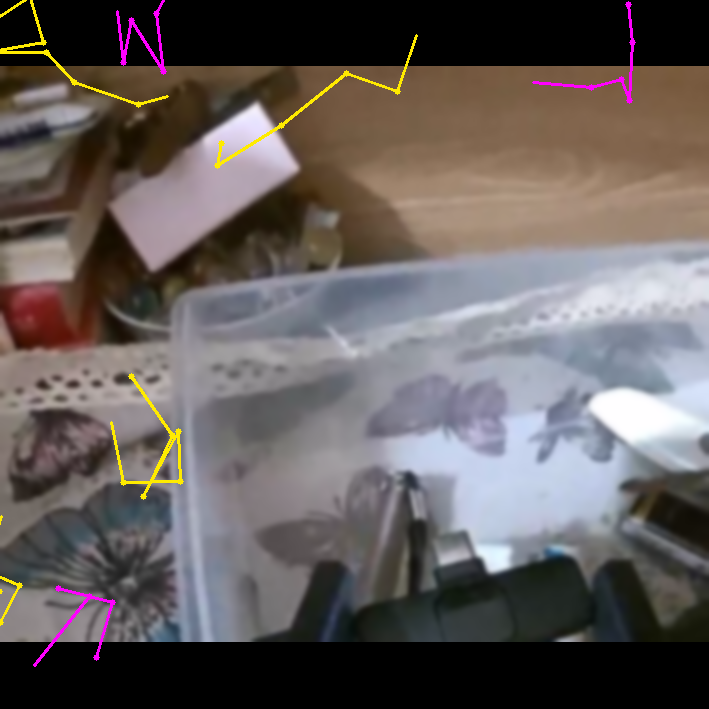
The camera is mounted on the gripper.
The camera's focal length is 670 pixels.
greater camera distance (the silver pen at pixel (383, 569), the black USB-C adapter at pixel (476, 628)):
silver pen
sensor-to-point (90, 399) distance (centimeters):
24
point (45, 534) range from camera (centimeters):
21
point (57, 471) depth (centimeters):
23
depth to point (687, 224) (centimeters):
39
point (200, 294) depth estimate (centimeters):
20
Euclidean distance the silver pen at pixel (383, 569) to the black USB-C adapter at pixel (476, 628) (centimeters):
9
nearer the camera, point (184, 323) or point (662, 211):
point (184, 323)
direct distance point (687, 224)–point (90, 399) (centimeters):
36
